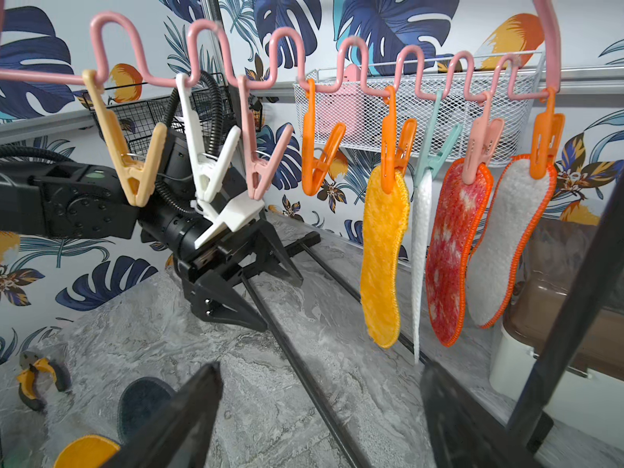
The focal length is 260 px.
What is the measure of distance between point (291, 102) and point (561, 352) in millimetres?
723

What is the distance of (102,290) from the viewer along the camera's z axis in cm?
72.8

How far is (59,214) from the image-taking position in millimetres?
254

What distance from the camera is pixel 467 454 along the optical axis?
74mm

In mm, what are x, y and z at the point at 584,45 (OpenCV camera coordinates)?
(365, -235, 330)

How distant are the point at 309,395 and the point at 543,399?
13.07 inches

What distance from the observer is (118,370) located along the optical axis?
0.526 metres

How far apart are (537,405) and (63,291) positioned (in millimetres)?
905

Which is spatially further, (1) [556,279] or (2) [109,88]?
(2) [109,88]

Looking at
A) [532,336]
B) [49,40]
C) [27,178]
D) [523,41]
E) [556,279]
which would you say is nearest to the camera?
[27,178]

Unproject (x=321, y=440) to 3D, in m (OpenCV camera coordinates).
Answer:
(0.016, 0.282, 0.389)

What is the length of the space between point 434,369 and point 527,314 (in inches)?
12.57

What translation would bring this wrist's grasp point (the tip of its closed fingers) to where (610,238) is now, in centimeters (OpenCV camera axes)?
(14.0, -4.7, 2.5)

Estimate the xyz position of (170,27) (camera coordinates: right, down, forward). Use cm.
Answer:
(-35.8, -48.9, 67.0)

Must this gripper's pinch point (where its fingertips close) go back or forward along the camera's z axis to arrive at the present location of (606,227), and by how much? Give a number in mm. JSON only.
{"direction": "forward", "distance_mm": 26}

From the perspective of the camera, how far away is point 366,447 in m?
0.375

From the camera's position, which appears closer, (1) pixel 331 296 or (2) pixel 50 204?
(2) pixel 50 204

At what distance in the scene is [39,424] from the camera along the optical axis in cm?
46.2

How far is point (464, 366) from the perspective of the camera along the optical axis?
1.454 feet

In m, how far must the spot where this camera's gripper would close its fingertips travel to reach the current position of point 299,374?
0.405

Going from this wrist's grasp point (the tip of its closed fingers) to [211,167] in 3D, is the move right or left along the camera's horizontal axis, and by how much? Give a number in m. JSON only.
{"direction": "left", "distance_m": 0.082}

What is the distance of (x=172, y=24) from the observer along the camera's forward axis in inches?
26.45

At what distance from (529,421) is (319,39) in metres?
0.672

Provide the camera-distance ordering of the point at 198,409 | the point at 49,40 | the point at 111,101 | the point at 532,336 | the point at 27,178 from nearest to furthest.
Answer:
the point at 198,409 → the point at 27,178 → the point at 532,336 → the point at 49,40 → the point at 111,101

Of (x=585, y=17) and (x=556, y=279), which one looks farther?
(x=585, y=17)

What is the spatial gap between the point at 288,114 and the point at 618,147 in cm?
67.1

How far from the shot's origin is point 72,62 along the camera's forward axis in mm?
560
